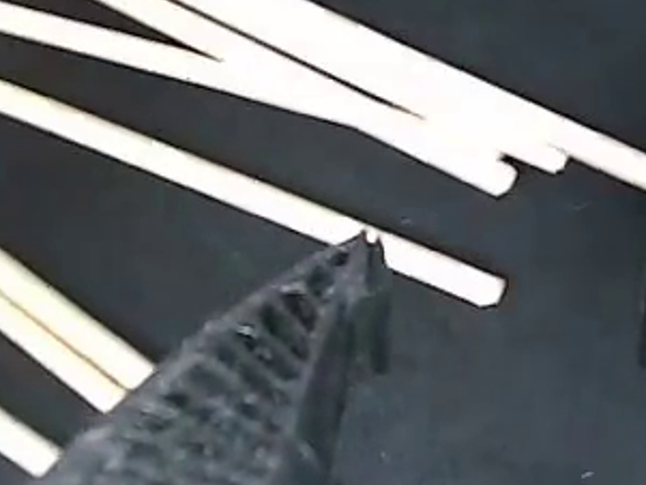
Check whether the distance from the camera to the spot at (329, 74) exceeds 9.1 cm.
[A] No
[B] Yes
[B]

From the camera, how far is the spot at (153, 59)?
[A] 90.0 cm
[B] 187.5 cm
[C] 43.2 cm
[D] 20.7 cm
[D]

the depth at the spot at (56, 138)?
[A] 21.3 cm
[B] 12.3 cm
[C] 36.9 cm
[A]

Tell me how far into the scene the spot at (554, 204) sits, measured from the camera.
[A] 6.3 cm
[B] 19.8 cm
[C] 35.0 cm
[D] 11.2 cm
[B]

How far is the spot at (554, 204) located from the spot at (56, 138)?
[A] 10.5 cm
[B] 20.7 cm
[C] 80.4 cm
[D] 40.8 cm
[A]

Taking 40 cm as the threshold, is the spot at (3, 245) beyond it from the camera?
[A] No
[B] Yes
[A]

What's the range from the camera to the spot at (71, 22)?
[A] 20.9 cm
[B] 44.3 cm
[A]

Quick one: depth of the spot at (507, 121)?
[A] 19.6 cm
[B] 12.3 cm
[A]

